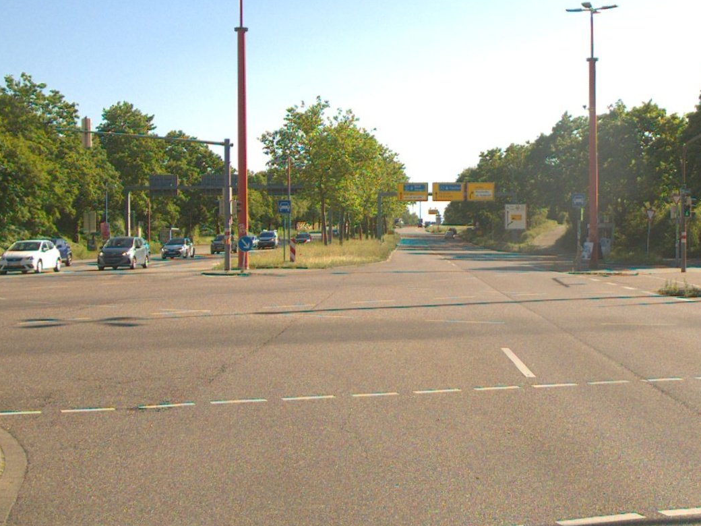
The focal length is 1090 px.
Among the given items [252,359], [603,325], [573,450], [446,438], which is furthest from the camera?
[603,325]

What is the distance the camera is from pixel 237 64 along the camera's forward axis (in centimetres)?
4795

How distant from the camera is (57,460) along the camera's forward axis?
7886 mm

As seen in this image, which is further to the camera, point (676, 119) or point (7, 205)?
point (7, 205)

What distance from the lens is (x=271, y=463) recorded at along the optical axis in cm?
763

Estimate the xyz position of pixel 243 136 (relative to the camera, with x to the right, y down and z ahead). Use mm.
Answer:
(-4681, -5316, 48071)

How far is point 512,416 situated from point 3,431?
430 cm

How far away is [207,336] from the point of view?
16.9 metres

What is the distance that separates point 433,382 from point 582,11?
46143mm

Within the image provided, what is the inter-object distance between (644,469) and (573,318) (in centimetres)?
1309

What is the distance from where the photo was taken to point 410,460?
7746mm

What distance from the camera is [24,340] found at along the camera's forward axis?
16.4 m

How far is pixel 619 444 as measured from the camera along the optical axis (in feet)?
27.5

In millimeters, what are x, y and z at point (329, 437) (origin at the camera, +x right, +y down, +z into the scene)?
(-162, 1330, 8793)

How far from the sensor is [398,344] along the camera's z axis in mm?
15661

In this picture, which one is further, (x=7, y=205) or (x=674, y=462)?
(x=7, y=205)

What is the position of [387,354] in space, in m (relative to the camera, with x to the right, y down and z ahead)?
(0.49, 1.15, 14.33)

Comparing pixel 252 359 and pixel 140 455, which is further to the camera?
pixel 252 359

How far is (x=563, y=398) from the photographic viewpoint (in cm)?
1071

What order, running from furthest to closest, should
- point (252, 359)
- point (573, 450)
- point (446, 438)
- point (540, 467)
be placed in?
point (252, 359)
point (446, 438)
point (573, 450)
point (540, 467)

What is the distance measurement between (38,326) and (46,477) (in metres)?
12.1

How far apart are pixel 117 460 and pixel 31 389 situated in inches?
157

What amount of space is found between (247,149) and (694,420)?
39.9 metres
